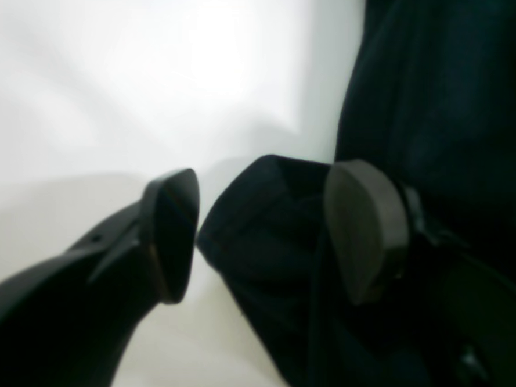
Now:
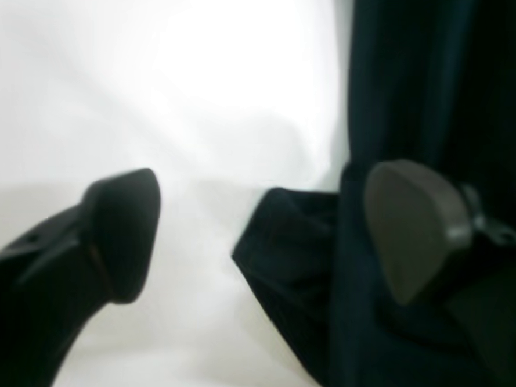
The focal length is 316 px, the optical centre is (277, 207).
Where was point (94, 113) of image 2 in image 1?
[29, 102]
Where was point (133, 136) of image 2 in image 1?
[81, 132]
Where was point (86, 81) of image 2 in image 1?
[16, 60]
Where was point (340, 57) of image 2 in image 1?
[342, 39]
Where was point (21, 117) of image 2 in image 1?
out of view
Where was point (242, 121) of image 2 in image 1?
[220, 116]
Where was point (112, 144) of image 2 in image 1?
[54, 142]
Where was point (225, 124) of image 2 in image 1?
[198, 119]
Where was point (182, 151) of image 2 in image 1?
[144, 153]
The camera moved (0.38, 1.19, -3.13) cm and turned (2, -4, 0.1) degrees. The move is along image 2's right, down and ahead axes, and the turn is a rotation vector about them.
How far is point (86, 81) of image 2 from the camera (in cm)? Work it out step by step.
Match in image 1: (16, 60)
Lens distortion: small
Corrected for the turn = (16, 60) rotated by (-2, 4, -0.1) degrees = (54, 81)
Parallax in x = 54 - 86 = -32 px
Pixels from centre = 54 - 277 = -223 px
Depth = (focal length * move right - pixels from centre * move ahead) / parallax = (316 * 0.38 - (-223) * (-3.13)) / (-32) = (120.08 - 697.99) / (-32) = -577.91 / (-32) = 18.1 cm
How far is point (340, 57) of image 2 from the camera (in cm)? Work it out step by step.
Match in image 1: (342, 39)
Lens distortion: small
Corrected for the turn = (342, 39) rotated by (-2, 4, -0.1) degrees = (364, 50)
Parallax in x = 364 - 340 = 24 px
Pixels from centre = 364 - 277 = 87 px
Depth = (focal length * move right - pixels from centre * move ahead) / parallax = (316 * 0.38 - 87 * (-3.13)) / 24 = (120.08 - (-272.31)) / 24 = 392.39 / 24 = 16.3 cm
